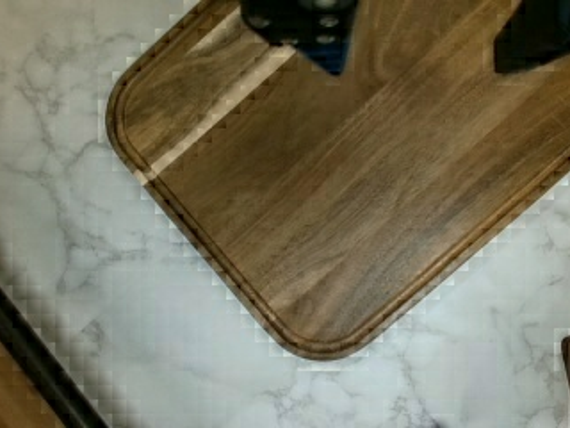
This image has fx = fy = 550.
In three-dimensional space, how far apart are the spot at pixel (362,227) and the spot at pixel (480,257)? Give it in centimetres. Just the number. 10.0
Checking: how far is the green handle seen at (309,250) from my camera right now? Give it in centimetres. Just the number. No green handle visible.
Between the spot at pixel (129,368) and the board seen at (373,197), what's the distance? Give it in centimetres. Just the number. 25.4
